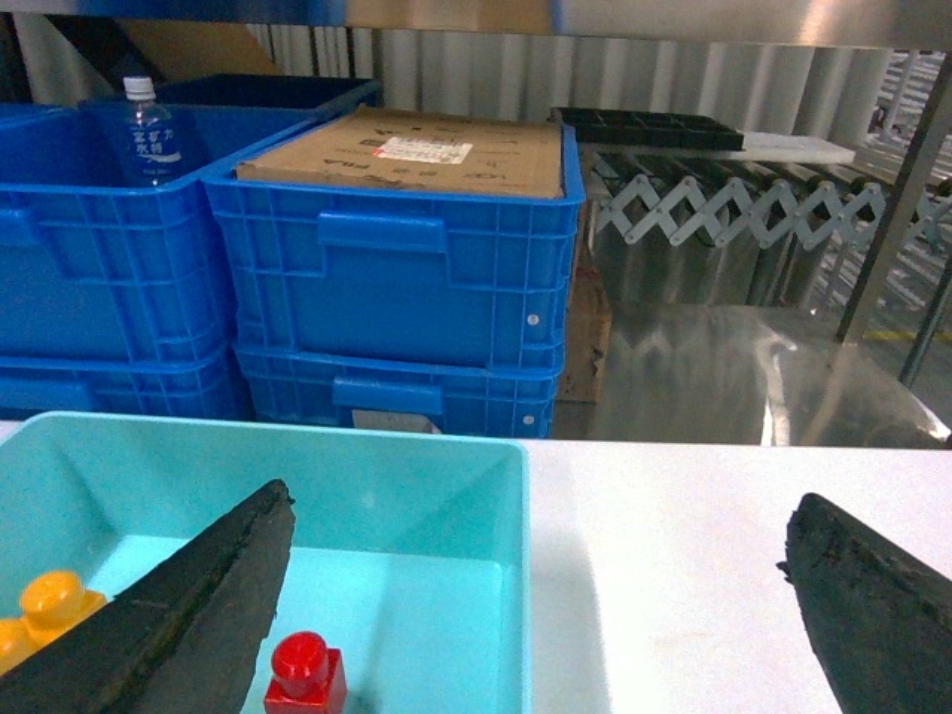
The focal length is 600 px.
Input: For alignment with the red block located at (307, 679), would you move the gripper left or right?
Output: left
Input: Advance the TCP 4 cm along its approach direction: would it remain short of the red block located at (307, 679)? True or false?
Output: true
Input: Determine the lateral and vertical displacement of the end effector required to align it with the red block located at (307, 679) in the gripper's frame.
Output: left 9.4 cm, down 19.7 cm
